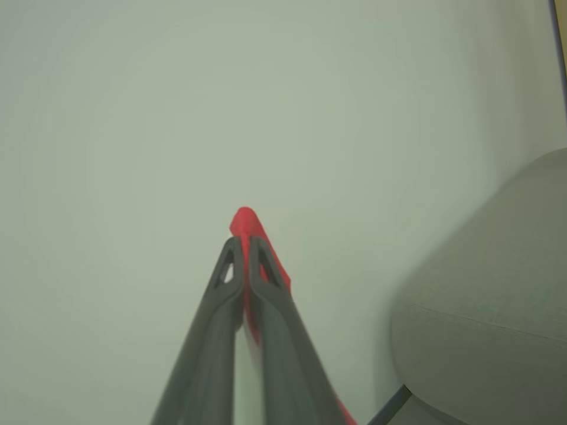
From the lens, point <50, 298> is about 31 centimetres away.
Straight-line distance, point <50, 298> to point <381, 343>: 65 centimetres.
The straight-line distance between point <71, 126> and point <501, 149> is 117 centimetres.
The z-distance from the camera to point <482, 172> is 91 centimetres.
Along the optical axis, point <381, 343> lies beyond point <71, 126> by 37 centimetres.
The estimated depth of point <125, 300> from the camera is 37 centimetres.
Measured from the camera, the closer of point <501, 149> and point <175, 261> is point <175, 261>.
